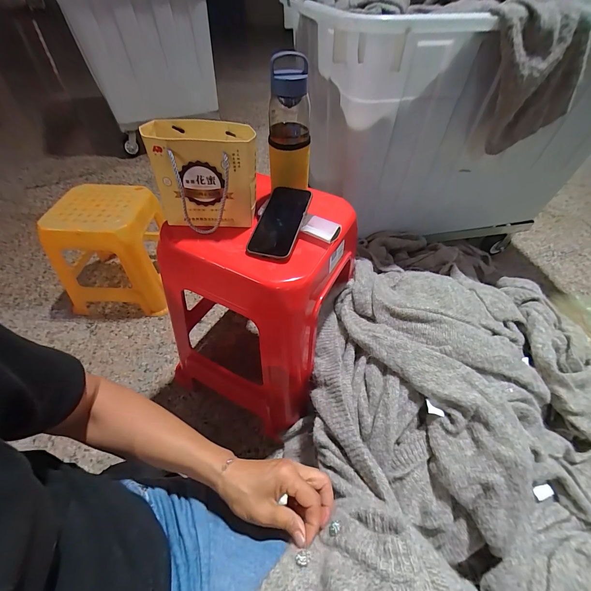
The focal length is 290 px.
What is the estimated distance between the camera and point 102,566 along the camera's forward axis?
25.5cm

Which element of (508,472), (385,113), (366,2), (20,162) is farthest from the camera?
(20,162)

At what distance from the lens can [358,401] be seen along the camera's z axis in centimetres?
57.2

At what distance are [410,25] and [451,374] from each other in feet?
2.075

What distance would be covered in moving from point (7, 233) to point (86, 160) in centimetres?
57.1

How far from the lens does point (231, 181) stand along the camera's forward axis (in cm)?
45.7

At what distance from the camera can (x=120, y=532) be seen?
0.287 m

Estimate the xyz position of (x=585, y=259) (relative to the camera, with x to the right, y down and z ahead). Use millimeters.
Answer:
(1187, -147, 1191)

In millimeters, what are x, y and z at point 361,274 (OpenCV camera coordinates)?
(157, -49, 695)

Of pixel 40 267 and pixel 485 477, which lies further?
pixel 40 267

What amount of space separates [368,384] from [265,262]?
12.59 inches

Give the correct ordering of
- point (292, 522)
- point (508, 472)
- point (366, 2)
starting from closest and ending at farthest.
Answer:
point (292, 522)
point (508, 472)
point (366, 2)

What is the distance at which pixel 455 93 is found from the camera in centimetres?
64.0

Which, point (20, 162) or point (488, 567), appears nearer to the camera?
point (488, 567)

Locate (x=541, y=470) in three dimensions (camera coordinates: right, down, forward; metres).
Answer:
(0.501, 0.356, 0.592)

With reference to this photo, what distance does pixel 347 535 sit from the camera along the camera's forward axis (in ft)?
1.034

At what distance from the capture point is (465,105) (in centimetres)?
66.4

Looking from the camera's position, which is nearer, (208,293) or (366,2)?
(208,293)

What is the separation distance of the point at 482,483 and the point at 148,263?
3.042 feet

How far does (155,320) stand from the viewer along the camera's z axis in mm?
958

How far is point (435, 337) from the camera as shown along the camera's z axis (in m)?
0.570

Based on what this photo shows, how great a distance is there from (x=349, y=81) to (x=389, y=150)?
188 mm

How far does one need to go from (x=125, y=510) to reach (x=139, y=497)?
3.5 cm
